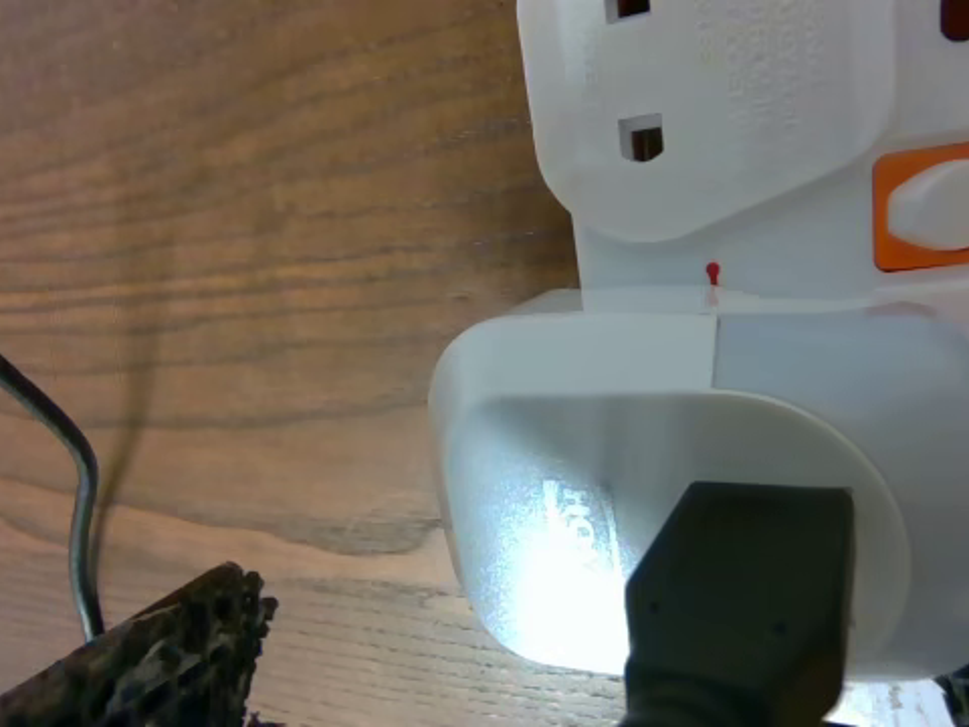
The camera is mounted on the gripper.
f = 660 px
### Is the white adapter at (796, 148) sitting left or right of the fingertips?
right

### Given the gripper's current pointing direction, how far ahead of the fingertips is the white adapter at (796, 148)?
1.5 centimeters

### My camera shows the white adapter at (796, 148); should I move up or down in this frame to point straight at it?
up

